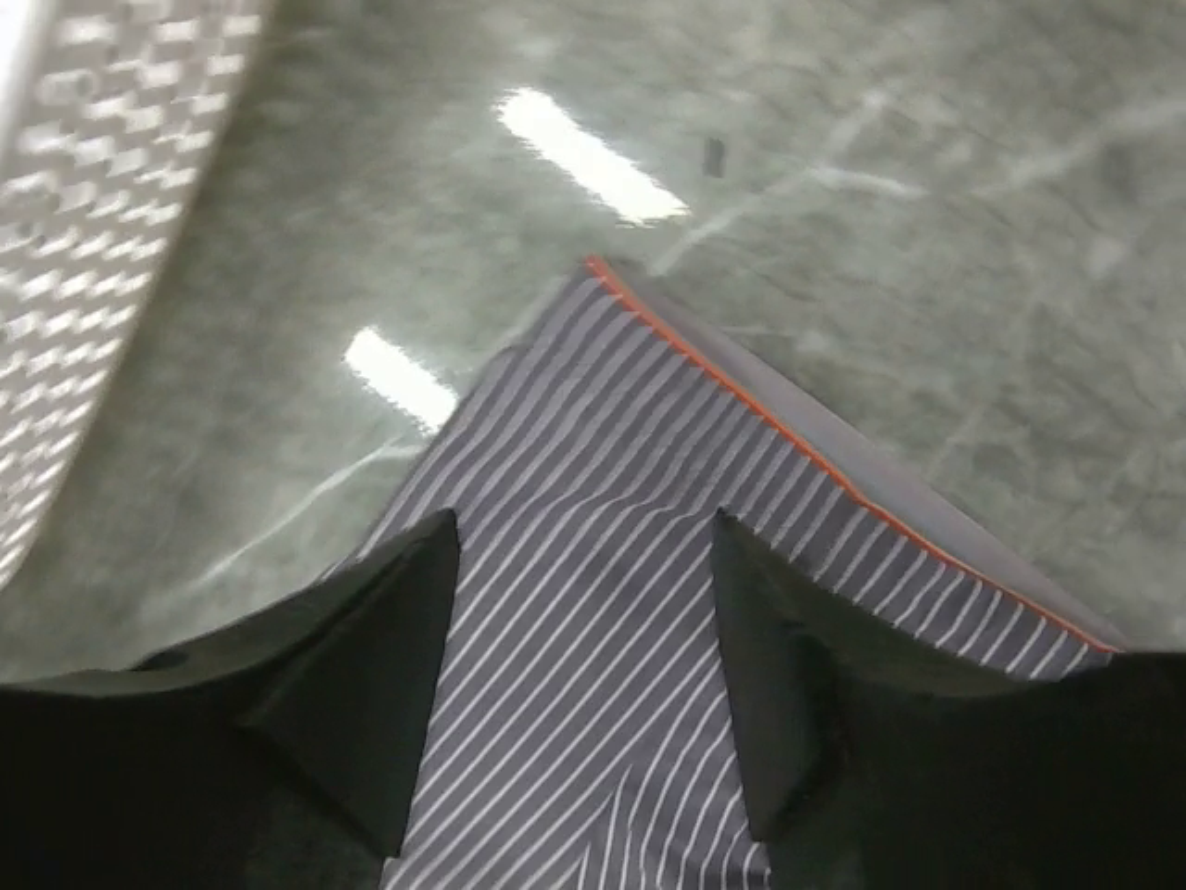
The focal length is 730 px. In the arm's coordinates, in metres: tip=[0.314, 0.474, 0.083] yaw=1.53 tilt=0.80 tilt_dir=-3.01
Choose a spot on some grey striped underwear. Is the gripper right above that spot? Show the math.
Grey striped underwear: pixel (579, 768)
Where the gripper would land: (629, 485)
Offset right in the picture ≈ -0.016 m
Offset up in the picture ≈ -0.090 m
Picture right, in the arm's axes = (cos(yaw), sin(yaw)) = (cos(1.53), sin(1.53)) = (0.041, 0.999)
Picture up, in the arm's axes = (-sin(yaw), cos(yaw)) = (-0.999, 0.041)
Move = offset right * picture right + offset up * picture up = -0.016 * (0.041, 0.999) + (-0.090) * (-0.999, 0.041) = (0.089, -0.020) m
New position = tip + move = (0.314, 0.474) + (0.089, -0.020) = (0.403, 0.454) m
Distance to move = sqrt(0.089^2 + (-0.020)^2) = 0.091 m
Lined up (within 0.02 m)? 0.091 >= 0.02, so no
